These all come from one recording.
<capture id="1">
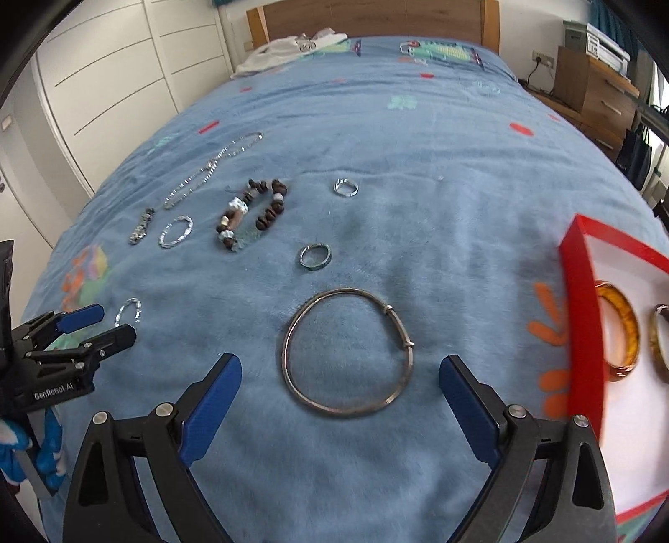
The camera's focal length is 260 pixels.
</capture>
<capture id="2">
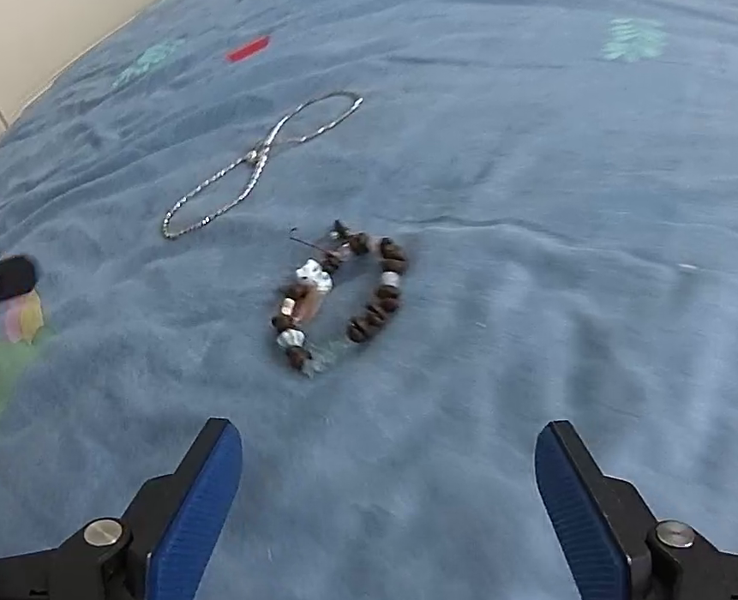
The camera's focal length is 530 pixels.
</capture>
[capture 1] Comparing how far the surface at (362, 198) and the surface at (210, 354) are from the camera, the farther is the surface at (362, 198).
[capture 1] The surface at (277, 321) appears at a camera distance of one hundred forty-one millimetres.
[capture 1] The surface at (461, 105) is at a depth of three hundred thirty millimetres.
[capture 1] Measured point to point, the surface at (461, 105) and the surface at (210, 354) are four hundred ninety-four millimetres apart.
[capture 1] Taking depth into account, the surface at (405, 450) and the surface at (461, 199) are one hundred seventy-four millimetres apart.
